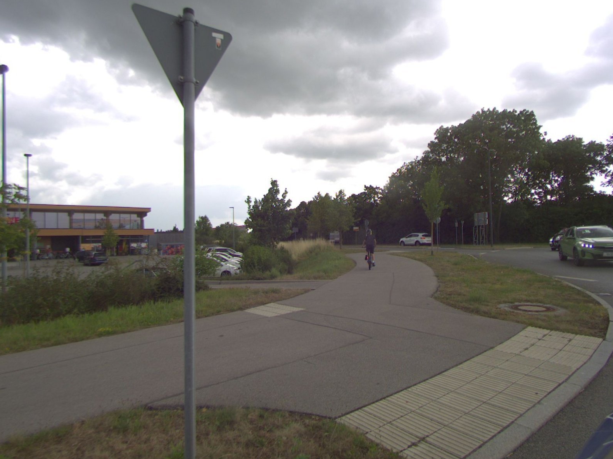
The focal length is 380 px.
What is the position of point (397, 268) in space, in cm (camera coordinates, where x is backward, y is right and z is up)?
(-1495, 355, -145)

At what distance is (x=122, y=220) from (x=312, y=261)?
177ft

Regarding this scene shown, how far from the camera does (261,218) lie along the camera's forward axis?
2453 centimetres

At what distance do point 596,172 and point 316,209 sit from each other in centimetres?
3764

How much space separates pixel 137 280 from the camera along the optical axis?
390 inches

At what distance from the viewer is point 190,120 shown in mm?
2169

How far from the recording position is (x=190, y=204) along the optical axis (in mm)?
2172

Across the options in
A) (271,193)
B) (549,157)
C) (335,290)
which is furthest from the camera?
(549,157)

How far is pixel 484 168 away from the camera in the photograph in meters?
45.9

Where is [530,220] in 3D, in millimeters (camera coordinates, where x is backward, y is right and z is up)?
(-46170, 27094, 1044)

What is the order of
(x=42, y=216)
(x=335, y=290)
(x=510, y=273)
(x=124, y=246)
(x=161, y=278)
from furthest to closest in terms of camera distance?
(x=124, y=246), (x=42, y=216), (x=510, y=273), (x=161, y=278), (x=335, y=290)

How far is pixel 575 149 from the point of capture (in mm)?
44813

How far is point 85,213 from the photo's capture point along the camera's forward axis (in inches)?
2563

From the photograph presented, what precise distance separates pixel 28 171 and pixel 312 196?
93.2ft

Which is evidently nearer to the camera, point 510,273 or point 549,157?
point 510,273

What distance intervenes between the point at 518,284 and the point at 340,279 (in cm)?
490

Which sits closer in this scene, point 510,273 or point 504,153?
point 510,273

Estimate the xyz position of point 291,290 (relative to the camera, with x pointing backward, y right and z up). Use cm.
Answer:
(-994, -38, -153)

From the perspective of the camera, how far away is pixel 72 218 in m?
63.9

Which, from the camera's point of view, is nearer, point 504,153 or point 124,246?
point 504,153

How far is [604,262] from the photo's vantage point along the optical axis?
14979 mm

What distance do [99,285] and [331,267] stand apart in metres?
7.63

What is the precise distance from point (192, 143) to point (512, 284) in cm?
960
